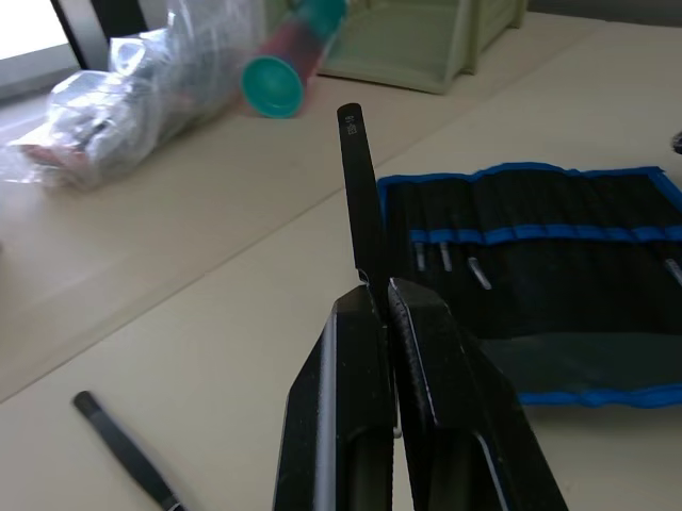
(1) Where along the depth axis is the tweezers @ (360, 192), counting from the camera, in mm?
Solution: 121 mm.
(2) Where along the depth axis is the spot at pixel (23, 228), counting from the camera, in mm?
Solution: 317 mm.
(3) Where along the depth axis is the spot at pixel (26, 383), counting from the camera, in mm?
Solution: 213 mm.
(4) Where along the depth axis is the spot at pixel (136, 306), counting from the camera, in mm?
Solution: 249 mm.
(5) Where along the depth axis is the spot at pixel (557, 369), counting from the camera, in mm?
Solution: 195 mm.
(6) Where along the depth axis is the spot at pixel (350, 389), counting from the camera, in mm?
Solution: 61 mm.
